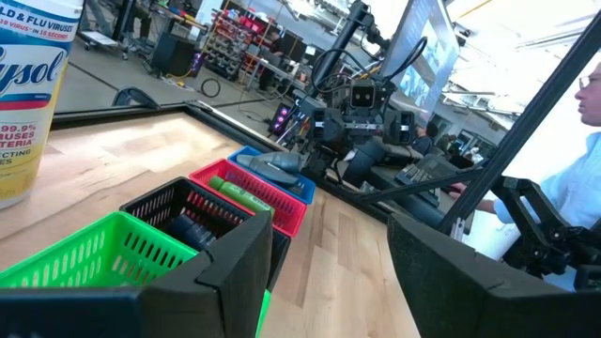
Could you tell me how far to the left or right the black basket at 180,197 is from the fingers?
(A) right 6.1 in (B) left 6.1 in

B

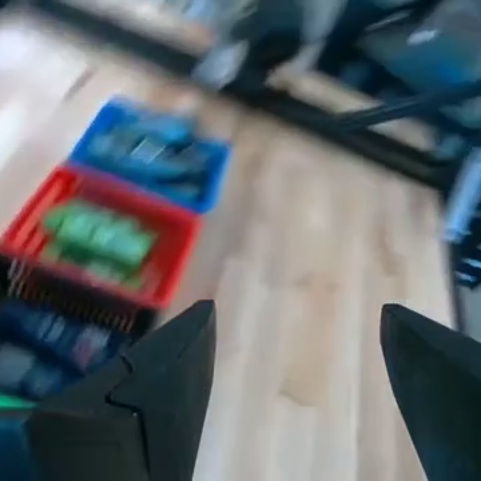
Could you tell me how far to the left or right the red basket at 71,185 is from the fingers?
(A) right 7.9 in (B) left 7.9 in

B

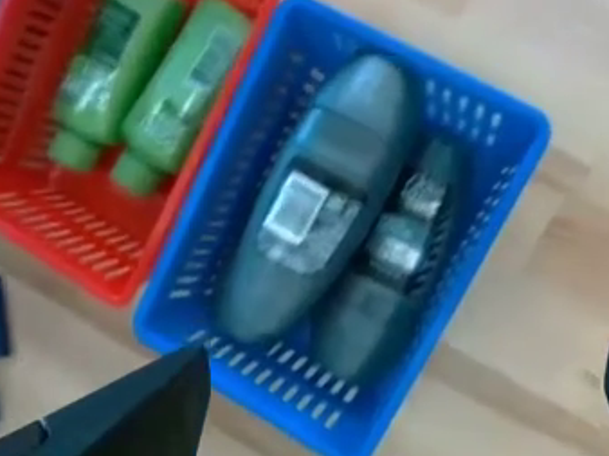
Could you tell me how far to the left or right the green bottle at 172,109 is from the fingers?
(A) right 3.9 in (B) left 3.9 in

B

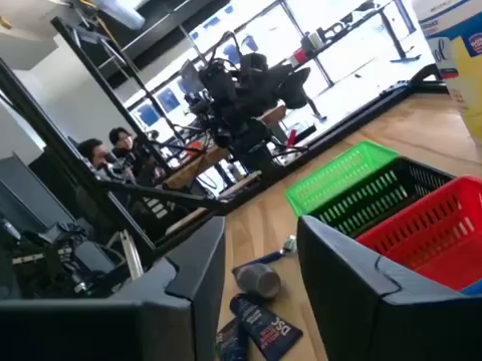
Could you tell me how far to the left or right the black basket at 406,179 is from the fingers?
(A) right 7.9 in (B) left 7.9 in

A

